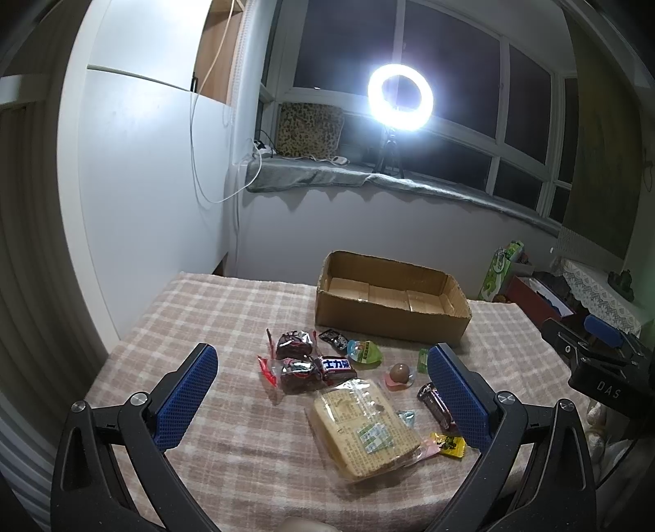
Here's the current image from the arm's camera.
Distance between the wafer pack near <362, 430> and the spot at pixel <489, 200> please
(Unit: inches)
50.2 inches
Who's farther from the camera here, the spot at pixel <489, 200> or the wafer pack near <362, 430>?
the spot at pixel <489, 200>
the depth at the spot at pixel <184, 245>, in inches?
20.6 inches
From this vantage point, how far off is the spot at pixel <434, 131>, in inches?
52.7 inches
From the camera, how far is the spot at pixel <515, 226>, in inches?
34.3 inches
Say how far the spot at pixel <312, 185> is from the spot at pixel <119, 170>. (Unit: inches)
24.5 inches
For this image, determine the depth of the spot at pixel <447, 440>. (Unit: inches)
8.5 inches
